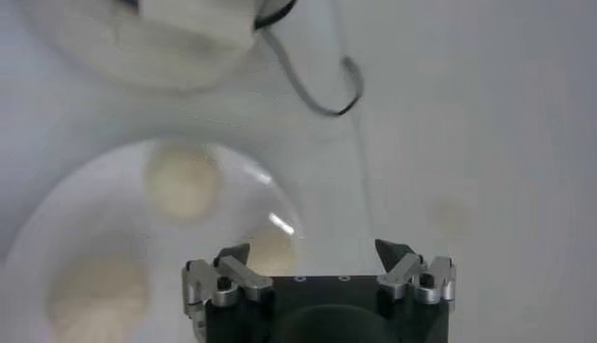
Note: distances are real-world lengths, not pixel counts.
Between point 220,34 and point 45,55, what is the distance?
0.231m

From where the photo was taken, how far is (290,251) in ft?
1.410

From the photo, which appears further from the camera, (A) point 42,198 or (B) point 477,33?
(B) point 477,33

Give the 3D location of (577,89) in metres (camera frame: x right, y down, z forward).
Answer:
(0.290, -0.092, 0.319)

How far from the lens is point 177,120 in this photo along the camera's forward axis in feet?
1.261

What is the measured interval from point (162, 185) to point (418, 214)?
36.7cm

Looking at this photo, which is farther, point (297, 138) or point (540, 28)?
point (297, 138)

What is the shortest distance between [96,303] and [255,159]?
244 mm

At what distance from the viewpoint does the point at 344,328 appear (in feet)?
0.406

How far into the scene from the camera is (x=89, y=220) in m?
0.304

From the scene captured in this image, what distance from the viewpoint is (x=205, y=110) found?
40.8 centimetres

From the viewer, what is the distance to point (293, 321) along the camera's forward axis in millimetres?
130

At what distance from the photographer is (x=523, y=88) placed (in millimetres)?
357

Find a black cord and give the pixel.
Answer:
(322,110)

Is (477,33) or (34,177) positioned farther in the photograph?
(477,33)

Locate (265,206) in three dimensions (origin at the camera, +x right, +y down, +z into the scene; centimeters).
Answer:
(-4.8, 4.0, 41.9)

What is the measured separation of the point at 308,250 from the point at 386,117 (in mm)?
256

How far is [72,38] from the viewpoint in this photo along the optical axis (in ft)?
1.101
